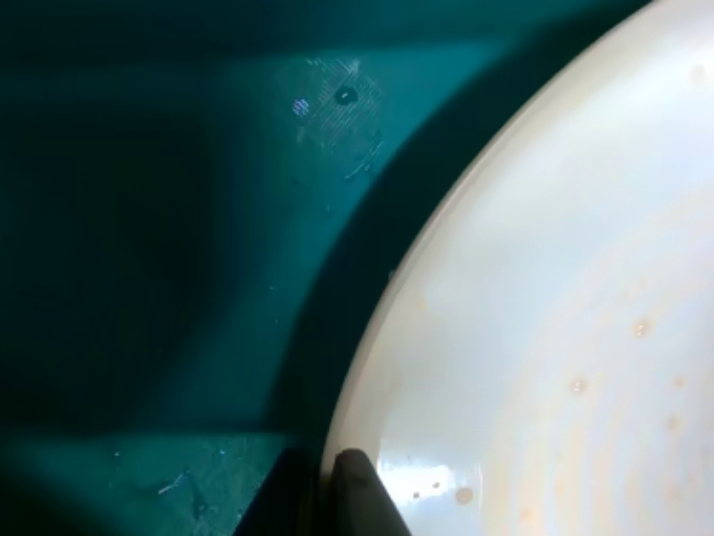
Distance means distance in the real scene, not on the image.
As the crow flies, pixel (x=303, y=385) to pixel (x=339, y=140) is 41 mm.
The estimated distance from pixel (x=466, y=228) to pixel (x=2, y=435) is 81 mm.
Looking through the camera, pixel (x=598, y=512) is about 124 mm away.
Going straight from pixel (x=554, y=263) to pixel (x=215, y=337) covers 58 mm.
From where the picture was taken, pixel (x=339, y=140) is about 97 mm away.
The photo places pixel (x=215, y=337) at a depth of 101 mm.
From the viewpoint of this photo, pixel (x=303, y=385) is 106 mm away.
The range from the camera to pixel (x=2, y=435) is 96 mm.
